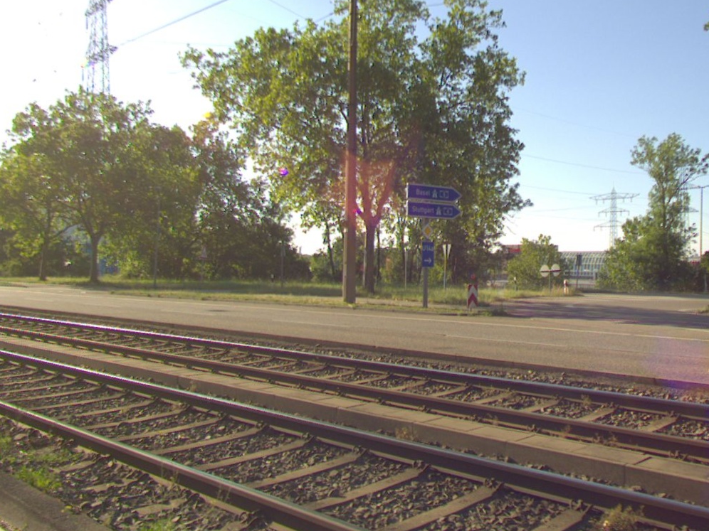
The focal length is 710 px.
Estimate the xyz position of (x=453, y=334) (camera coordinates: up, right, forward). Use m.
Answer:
(-1.53, 2.29, 16.17)

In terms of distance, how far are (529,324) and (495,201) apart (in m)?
18.5

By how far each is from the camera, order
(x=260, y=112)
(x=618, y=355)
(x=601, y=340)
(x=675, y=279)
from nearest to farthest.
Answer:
(x=618, y=355)
(x=601, y=340)
(x=260, y=112)
(x=675, y=279)

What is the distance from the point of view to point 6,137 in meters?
52.3

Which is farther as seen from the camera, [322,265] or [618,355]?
[322,265]

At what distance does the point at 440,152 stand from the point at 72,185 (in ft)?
116

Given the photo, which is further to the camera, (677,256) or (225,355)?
(677,256)

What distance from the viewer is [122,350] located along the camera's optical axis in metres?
13.9

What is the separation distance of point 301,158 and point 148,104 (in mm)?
23505

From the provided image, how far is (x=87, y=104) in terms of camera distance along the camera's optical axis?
53392 mm

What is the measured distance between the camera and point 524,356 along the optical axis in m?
11.4

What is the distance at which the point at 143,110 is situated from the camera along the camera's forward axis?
55.2 meters

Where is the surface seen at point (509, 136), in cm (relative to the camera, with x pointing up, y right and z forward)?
(550, 677, 3029)

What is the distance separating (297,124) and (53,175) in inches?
1036

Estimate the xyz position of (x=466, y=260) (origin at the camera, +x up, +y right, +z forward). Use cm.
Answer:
(44, 997, 6196)

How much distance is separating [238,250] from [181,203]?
2190cm

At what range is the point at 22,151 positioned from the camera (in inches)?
1955

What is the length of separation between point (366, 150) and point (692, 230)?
47805 millimetres

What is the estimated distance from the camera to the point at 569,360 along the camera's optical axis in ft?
36.0

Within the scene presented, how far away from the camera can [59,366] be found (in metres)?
11.6

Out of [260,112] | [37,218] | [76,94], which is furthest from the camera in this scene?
[37,218]

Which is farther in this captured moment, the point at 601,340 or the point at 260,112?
the point at 260,112

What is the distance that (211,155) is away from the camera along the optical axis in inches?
2956
